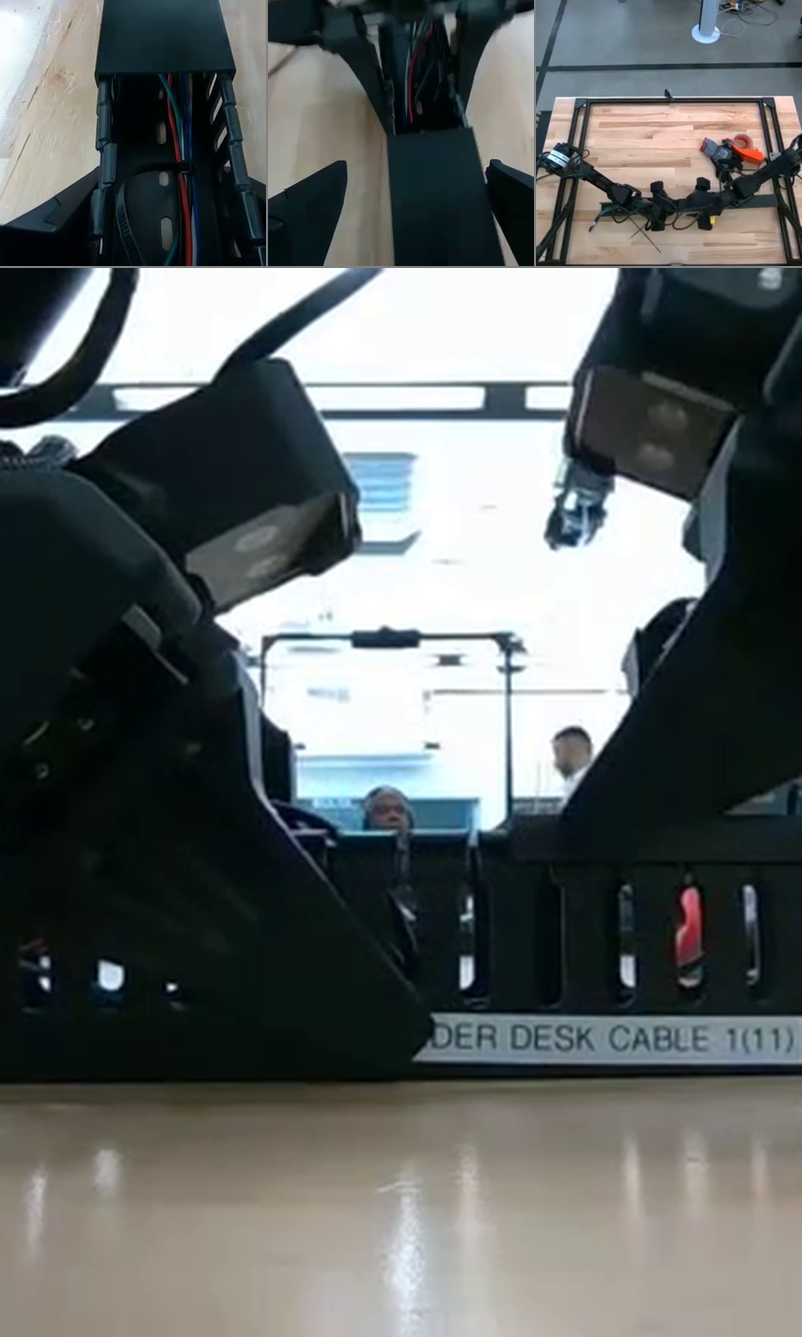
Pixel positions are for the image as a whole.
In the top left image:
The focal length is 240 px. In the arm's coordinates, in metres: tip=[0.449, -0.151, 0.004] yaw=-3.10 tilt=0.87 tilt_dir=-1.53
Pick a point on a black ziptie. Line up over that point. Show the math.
Black ziptie: pixel (179, 169)
Where the gripper would land: (164, 179)
Error right in the image ≈ 0.007 m
Error up in the image ≈ 0.004 m
Image right, in the arm's axes = (cos(yaw), sin(yaw)) = (cos(-3.10), sin(-3.10)) = (-0.999, -0.042)
Image up, in the arm's axes = (-sin(yaw), cos(yaw)) = (0.042, -0.999)
Move = error right × image right + error up × image up = 0.007 × (-0.999, -0.042) + 0.004 × (0.042, -0.999) = (-0.007, -0.004) m
Target = tip + move = (0.449, -0.151) + (-0.007, -0.004) = (0.442, -0.155) m
Length of the move = √((-0.007)² + (-0.004)²) = 0.008 m
Lined up already (within 0.02 m)? 0.008 < 0.02, so yes
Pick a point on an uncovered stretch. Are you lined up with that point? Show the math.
Uncovered stretch: pixel (146, 157)
Where the gripper would land: (164, 179)
Error right in the image ≈ -0.008 m
Error up in the image ≈ 0.010 m
Image right, in the arm's axes = (cos(yaw), sin(yaw)) = (cos(-3.10), sin(-3.10)) = (-0.999, -0.042)
Image up, in the arm's axes = (-sin(yaw), cos(yaw)) = (0.042, -0.999)
Move = error right × image right + error up × image up = -0.008 × (-0.999, -0.042) + 0.010 × (0.042, -0.999) = (0.008, -0.010) m
Target = tip + move = (0.449, -0.151) + (0.008, -0.010) = (0.457, -0.161) m
Length of the move = √(0.008² + (-0.010)²) = 0.013 m
Lined up (within 0.02 m)? 0.013 < 0.02, so yes
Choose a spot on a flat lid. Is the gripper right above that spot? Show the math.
Flat lid: pixel (162, 37)
Where the gripper would land: (164, 179)
Error right in the image ≈ -0.001 m
Error up in the image ≈ 0.043 m
Image right, in the arm's axes = (cos(yaw), sin(yaw)) = (cos(-3.10), sin(-3.10)) = (-0.999, -0.042)
Image up, in the arm's axes = (-sin(yaw), cos(yaw)) = (0.042, -0.999)
Move = error right × image right + error up × image up = -0.001 × (-0.999, -0.042) + 0.043 × (0.042, -0.999) = (0.003, -0.043) m
Target = tip + move = (0.449, -0.151) + (0.003, -0.043) = (0.452, -0.194) m
Length of the move = √(0.003² + (-0.043)²) = 0.043 m
Lined up (within 0.02 m)? 0.043 ≥ 0.02, so no
